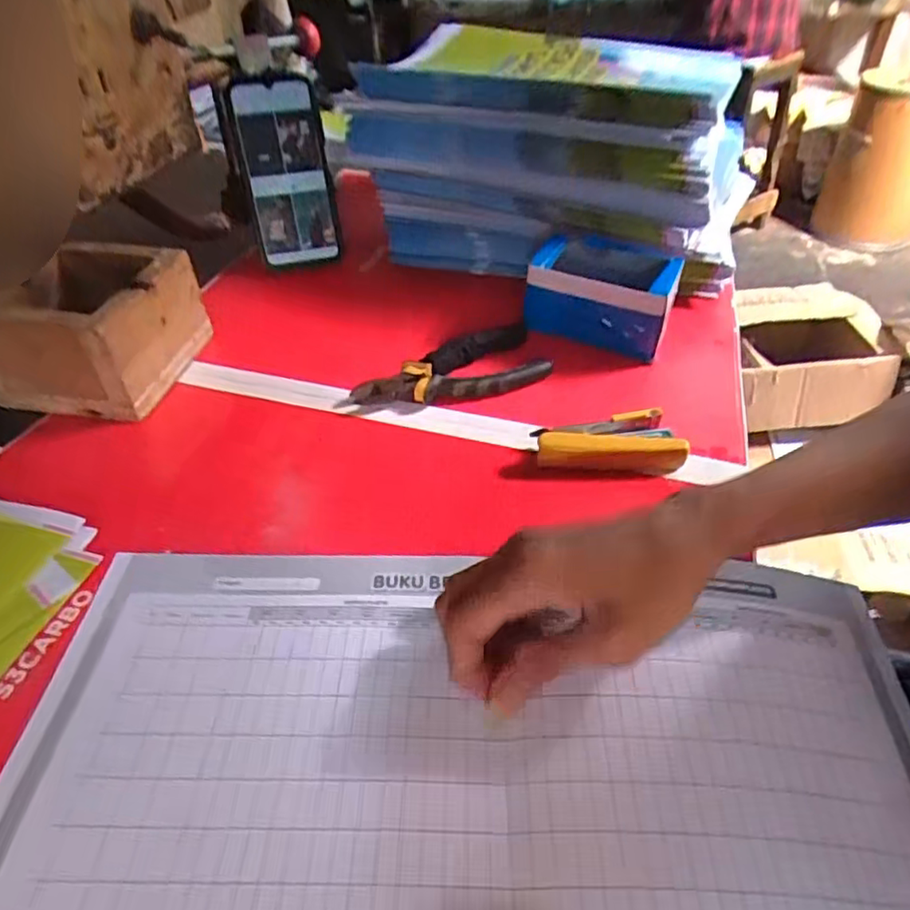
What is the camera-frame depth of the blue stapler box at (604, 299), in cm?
53.8
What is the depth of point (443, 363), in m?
0.472
